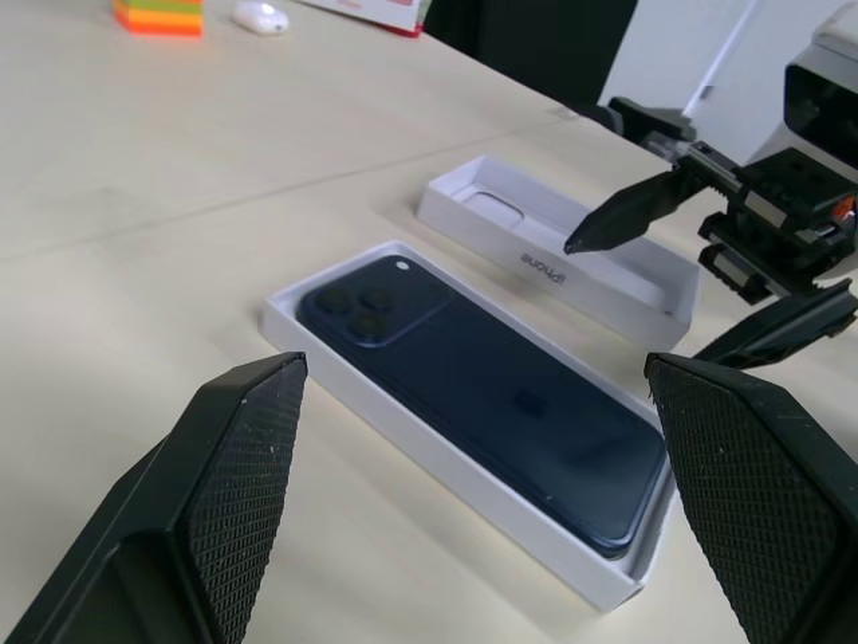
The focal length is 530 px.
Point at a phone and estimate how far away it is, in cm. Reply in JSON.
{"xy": [573, 450], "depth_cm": 20.9}
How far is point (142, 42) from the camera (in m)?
0.417
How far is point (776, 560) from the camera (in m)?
0.065
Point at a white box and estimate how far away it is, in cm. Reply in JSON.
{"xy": [534, 227], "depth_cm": 38.0}
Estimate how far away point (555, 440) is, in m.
0.211
